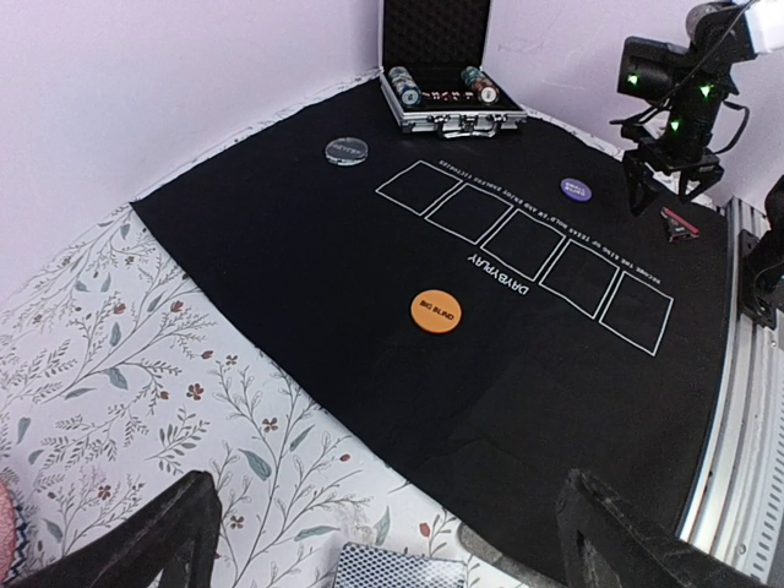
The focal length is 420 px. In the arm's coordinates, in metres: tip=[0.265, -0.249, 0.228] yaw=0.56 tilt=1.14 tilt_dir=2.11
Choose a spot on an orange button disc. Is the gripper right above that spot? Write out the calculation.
Orange button disc: pixel (436, 312)
Where the gripper would land: (379, 550)
Offset right in the picture ≈ 0.052 m
Offset up in the picture ≈ 0.215 m
Picture right, in the arm's axes = (cos(yaw), sin(yaw)) = (cos(0.56), sin(0.56)) = (0.847, 0.531)
Picture up, in the arm's axes = (-sin(yaw), cos(yaw)) = (-0.531, 0.847)
Move = offset right × picture right + offset up × picture up = 0.052 × (0.847, 0.531) + 0.215 × (-0.531, 0.847) = (-0.070, 0.210) m
Target = tip + move = (0.265, -0.249) + (-0.070, 0.210) = (0.195, -0.039) m
Distance to move = √((-0.070)² + 0.210²) = 0.221 m
Lined up (within 0.02 m)? 0.221 ≥ 0.02, so no
